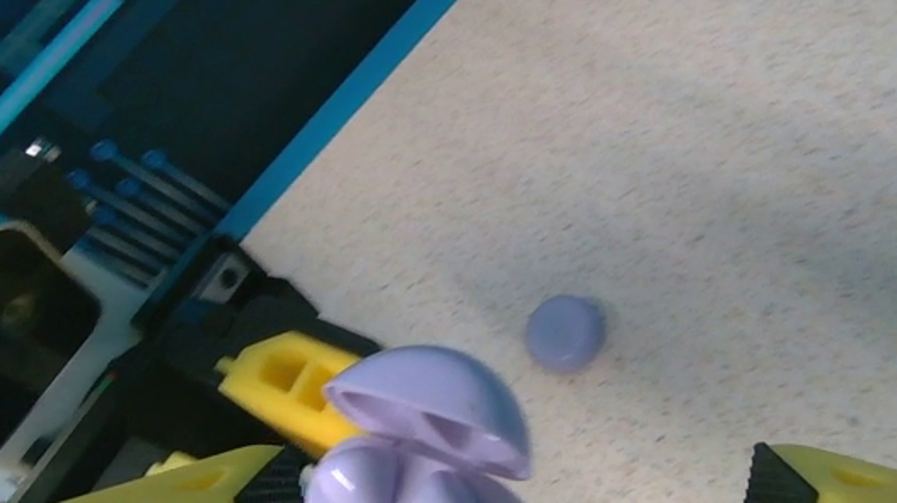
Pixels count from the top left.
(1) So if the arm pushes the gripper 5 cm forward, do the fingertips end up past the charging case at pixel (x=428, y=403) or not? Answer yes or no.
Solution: yes
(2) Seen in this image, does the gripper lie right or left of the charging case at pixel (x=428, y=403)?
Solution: right
